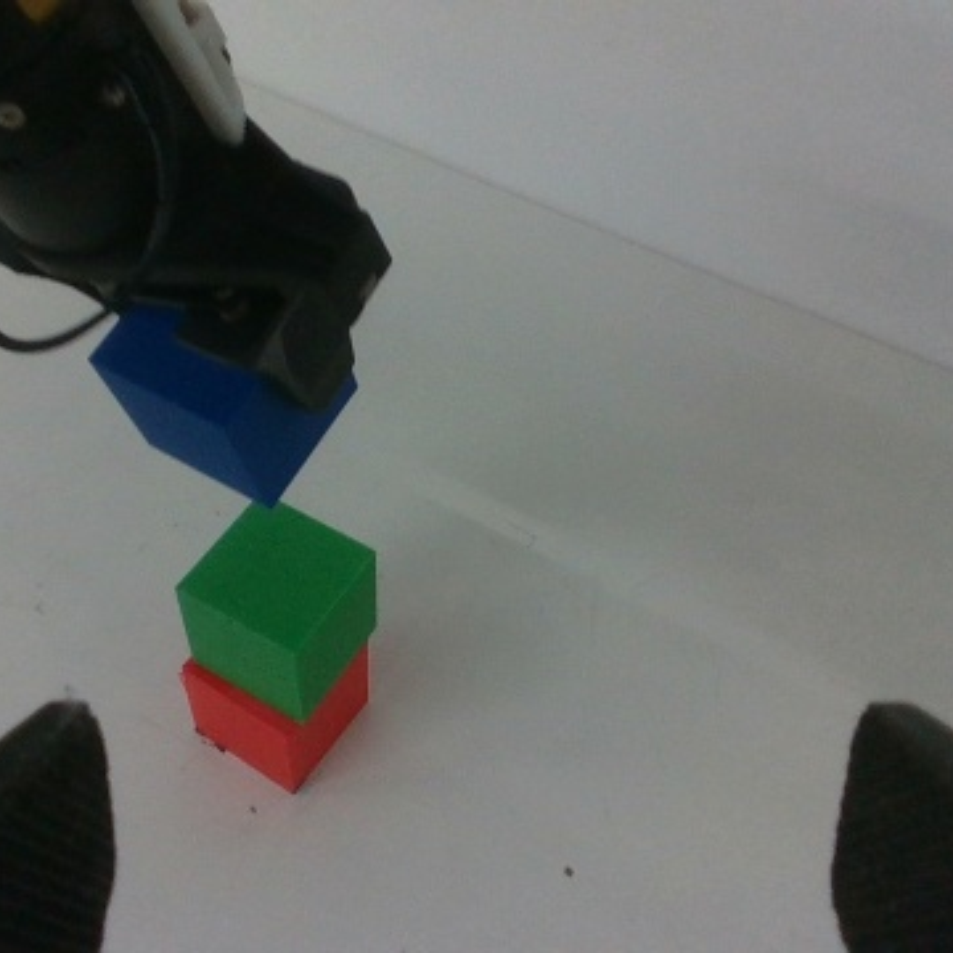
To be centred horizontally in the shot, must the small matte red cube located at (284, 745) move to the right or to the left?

right

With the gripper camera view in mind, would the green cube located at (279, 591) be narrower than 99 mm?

yes

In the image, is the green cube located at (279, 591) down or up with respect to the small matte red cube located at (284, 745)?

up

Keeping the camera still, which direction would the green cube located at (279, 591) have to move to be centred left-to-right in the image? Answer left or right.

right

